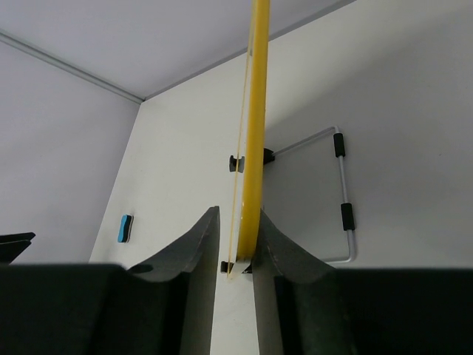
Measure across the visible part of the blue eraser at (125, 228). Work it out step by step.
Physical size ≈ 7.2 cm
Edges: (123, 242), (128, 214)
Apparent size = √((128 - 123)² + (242 - 214)²) = 28 px
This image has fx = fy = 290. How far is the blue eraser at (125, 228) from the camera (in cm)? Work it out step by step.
Distance from the camera = focal length × physical size / apparent size = 290 × 7.2 / 28 = 74.6 cm
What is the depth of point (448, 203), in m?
0.221
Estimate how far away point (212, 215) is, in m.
0.133
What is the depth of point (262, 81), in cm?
10.3
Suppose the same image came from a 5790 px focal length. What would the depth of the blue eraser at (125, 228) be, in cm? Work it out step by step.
Distance from the camera = focal length × physical size / apparent size = 5790 × 7.2 / 28 = 1488.9 cm
